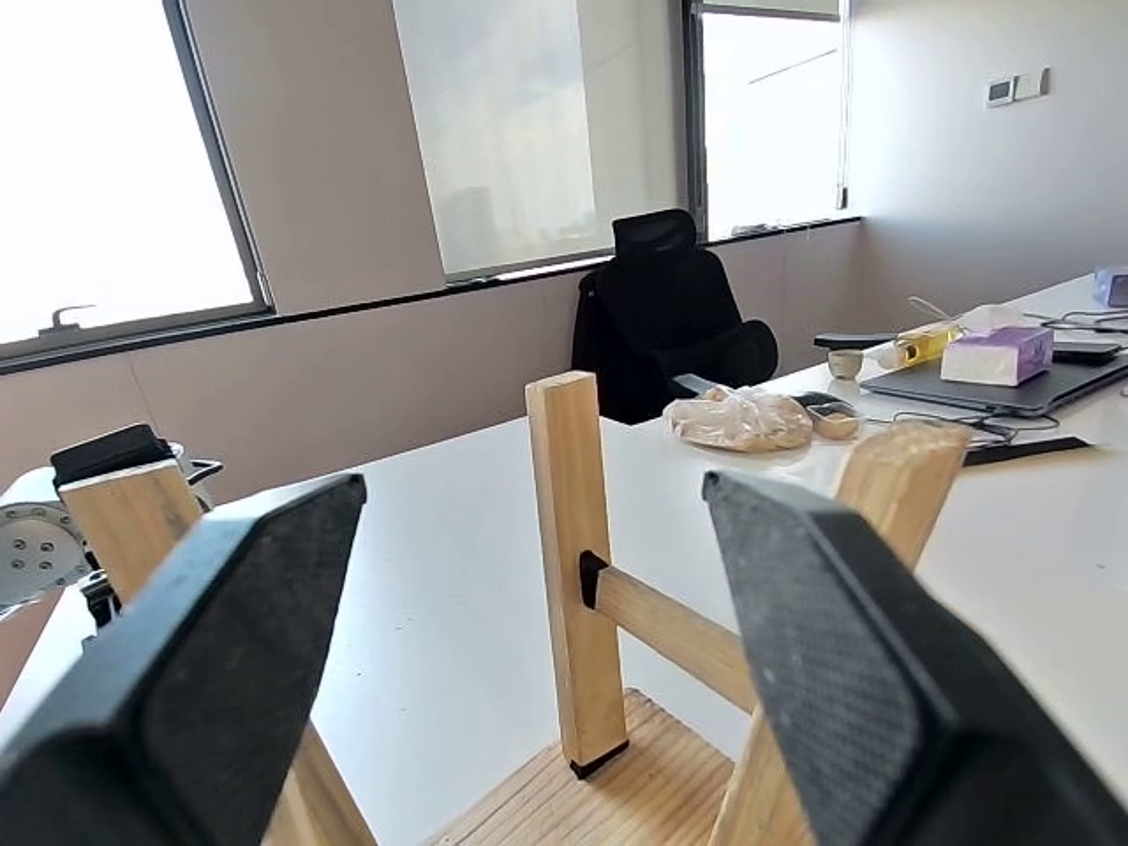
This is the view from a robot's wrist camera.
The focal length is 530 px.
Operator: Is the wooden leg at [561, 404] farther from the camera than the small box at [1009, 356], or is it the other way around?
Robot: The small box.
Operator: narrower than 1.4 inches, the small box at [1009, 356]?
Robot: no
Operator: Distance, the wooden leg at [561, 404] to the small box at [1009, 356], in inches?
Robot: 31.4 inches or so.
